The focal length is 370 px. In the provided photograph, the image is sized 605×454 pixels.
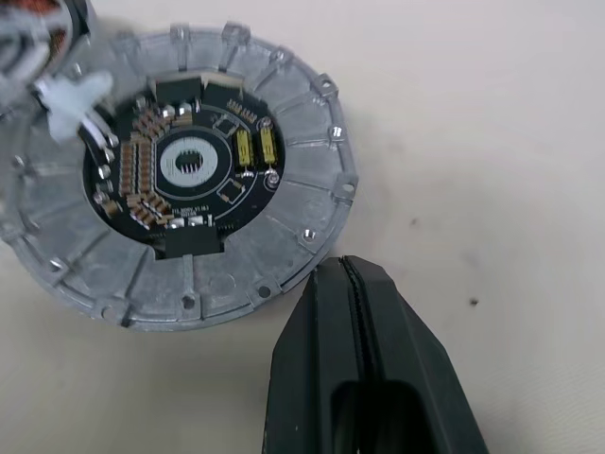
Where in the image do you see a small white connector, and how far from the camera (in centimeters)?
[70, 101], 10.2 centimeters

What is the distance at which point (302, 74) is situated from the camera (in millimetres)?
113

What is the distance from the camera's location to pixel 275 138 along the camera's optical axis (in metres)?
0.108

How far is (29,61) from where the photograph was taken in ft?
0.383

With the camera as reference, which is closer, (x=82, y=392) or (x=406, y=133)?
(x=82, y=392)

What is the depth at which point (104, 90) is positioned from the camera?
106mm

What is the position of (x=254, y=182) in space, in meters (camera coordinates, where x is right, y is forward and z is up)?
(-0.012, 0.103, 0.012)

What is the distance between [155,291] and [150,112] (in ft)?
0.182

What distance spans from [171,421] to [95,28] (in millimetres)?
133

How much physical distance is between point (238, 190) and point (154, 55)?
0.051m

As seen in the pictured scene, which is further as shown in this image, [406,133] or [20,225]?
[406,133]

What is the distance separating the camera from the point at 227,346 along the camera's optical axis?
103mm

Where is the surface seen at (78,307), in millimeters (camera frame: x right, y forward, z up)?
(-51, 86, -19)

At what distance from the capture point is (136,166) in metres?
0.104

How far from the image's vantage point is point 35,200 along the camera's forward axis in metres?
0.095

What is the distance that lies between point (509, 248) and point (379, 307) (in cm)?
6.9

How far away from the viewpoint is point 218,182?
0.104 meters

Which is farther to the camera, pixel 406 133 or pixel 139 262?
pixel 406 133
